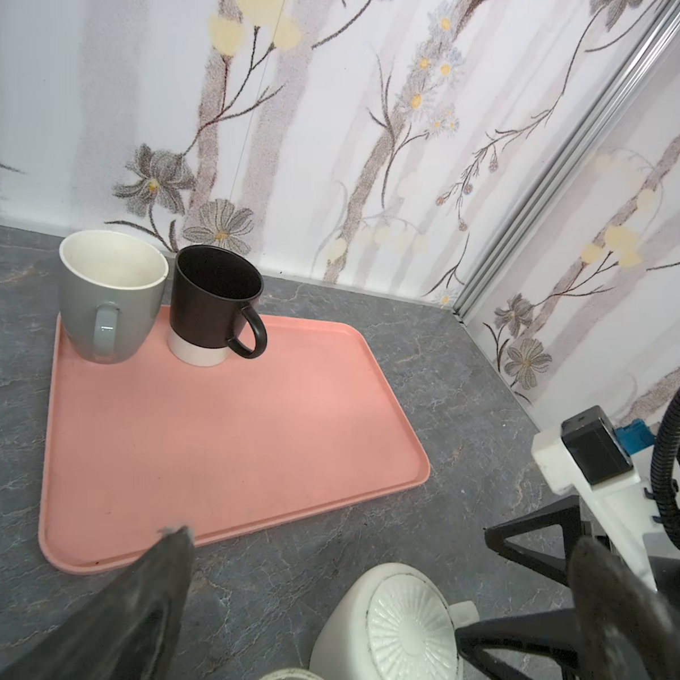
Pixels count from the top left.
distance from camera to the black mug @ x=210, y=303:
37 centimeters
the pink tray @ x=237, y=447 left-right relation to gripper:
left
TCP lateral offset to the black mug @ x=210, y=303:
left 16 centimeters
